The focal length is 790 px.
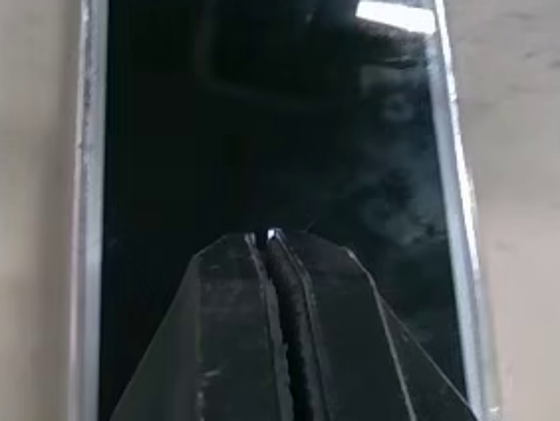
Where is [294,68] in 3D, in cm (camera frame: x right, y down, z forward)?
(0.2, -2.2, 12.5)

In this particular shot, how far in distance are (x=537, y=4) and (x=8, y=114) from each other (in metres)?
0.09

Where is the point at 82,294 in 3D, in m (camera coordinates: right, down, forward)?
(-0.027, 0.012, 0.107)

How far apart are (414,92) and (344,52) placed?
1.3 centimetres

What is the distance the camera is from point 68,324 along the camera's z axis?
0.10 m

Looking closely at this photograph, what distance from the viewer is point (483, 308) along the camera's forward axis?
0.391 ft

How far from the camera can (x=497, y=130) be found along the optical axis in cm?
13.1

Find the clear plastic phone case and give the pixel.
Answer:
(80, 151)

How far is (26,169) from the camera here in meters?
0.11

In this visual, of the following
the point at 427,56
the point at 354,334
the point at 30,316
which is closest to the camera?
the point at 354,334

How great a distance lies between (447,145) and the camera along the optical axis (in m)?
0.13

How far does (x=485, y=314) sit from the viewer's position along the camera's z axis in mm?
119

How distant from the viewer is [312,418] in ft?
0.21

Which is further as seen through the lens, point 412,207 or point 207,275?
point 412,207

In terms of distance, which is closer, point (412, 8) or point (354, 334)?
point (354, 334)

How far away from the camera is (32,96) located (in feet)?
0.38

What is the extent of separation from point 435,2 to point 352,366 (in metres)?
0.09
